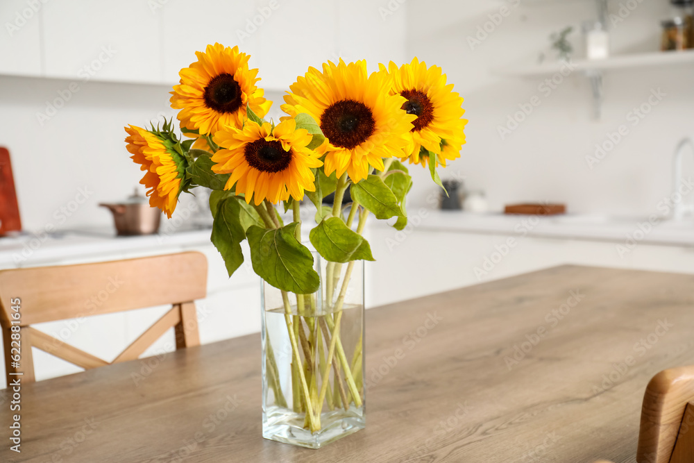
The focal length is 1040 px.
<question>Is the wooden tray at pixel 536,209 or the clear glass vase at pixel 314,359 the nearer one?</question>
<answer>the clear glass vase</answer>
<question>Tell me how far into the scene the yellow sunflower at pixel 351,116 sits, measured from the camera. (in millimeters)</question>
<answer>about 1135 millimeters</answer>
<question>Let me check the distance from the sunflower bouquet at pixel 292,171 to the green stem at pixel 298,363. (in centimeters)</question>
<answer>about 24.5 centimeters</answer>
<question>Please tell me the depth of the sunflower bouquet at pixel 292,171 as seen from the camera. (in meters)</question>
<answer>about 1.104 meters</answer>
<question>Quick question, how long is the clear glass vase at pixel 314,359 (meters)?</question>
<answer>about 0.222 meters</answer>
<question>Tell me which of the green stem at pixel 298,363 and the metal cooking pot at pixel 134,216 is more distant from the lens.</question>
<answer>the metal cooking pot</answer>
